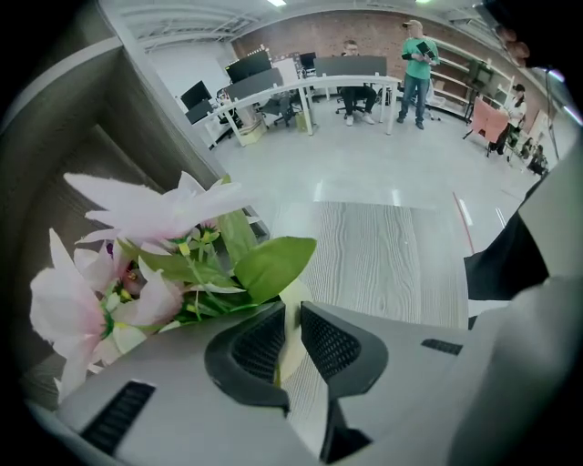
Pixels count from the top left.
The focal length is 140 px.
Which one is deeper in the image, the point at (382, 227) or the point at (404, 250)? point at (382, 227)
camera to the point at (265, 234) distance pls
Give it in centimetres. 22.2
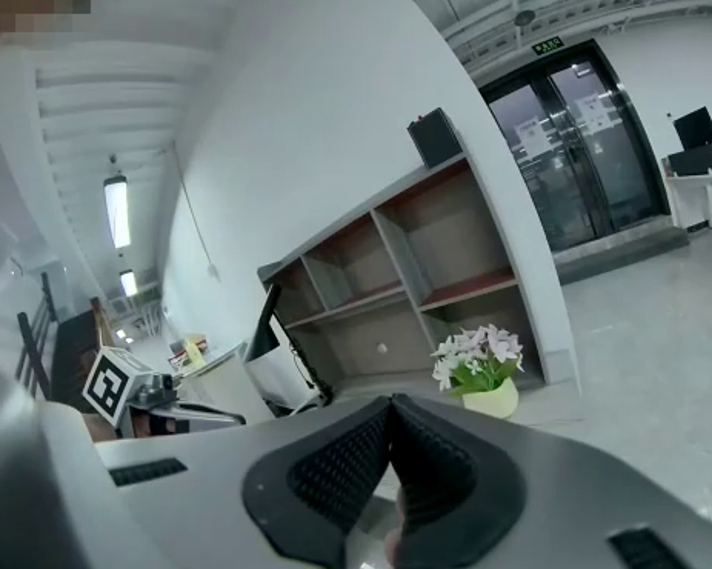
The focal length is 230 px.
Which one is deeper in the image, the point at (328, 326) or the point at (540, 131)? point at (540, 131)
camera to the point at (582, 105) distance pls
Give it in centimetres. 162.0
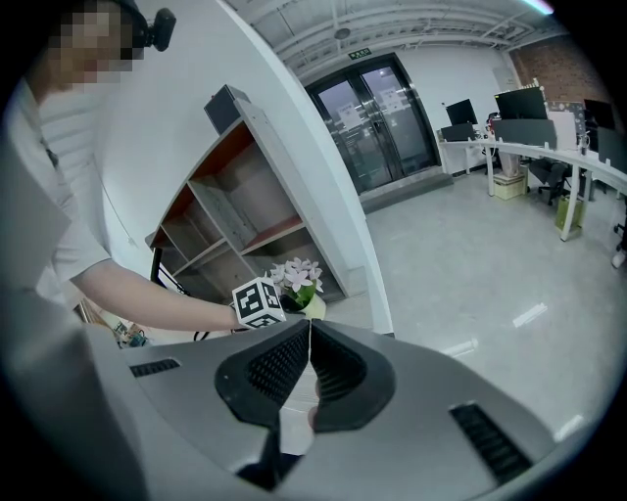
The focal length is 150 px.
Which one is deeper in the image, the point at (396, 200) or the point at (260, 222)? point at (396, 200)
camera to the point at (222, 253) distance pls
Give it in centimetres. 66.3
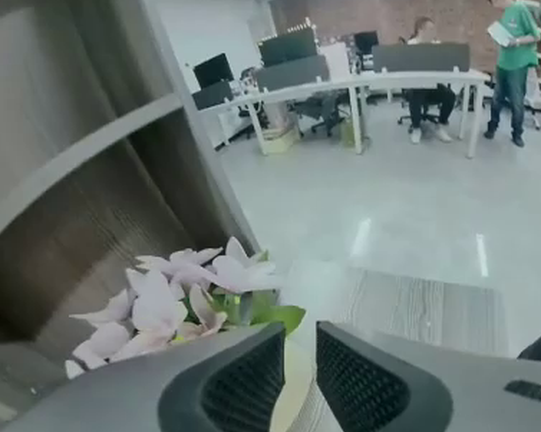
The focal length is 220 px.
Which one is deeper in the image, the point at (414, 50) or the point at (326, 416)? point at (414, 50)
camera to the point at (358, 340) distance pls
Give it in centimetres. 7.8
